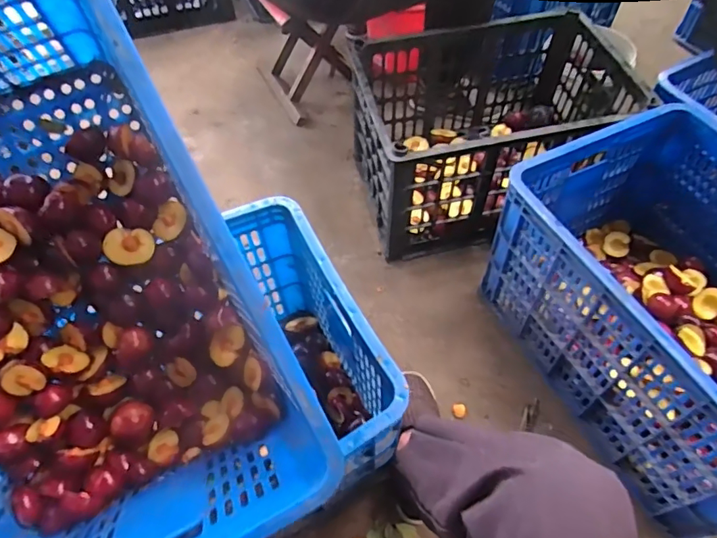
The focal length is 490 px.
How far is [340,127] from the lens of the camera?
1.278m

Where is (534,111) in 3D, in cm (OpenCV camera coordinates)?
(41.5, -37.1, 116.2)

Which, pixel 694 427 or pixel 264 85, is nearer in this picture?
pixel 694 427

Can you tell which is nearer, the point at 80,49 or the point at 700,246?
the point at 80,49

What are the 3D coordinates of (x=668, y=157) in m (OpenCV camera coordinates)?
(0.545, -0.196, 0.863)

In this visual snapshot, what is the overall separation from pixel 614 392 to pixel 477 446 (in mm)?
306

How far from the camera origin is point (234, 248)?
423mm

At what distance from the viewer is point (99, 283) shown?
62.2cm

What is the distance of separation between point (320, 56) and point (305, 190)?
1.171 feet

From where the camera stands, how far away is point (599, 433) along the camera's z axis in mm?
802

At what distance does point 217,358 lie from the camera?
0.640 m

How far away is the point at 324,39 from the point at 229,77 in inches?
12.48

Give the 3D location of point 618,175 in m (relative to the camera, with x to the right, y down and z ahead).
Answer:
(0.472, -0.170, 0.890)

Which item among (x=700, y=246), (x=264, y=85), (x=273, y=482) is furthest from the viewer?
(x=264, y=85)

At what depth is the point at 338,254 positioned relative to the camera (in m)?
1.017

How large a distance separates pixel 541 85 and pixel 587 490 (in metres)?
0.990

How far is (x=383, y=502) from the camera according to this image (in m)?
0.757

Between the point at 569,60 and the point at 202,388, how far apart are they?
3.236ft

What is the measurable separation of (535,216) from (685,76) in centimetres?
47.6

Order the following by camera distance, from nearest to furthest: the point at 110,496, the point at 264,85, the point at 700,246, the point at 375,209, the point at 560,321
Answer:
1. the point at 110,496
2. the point at 560,321
3. the point at 700,246
4. the point at 375,209
5. the point at 264,85

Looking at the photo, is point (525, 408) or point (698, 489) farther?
point (525, 408)

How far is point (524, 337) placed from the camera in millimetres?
887

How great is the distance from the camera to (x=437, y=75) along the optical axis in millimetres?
1076
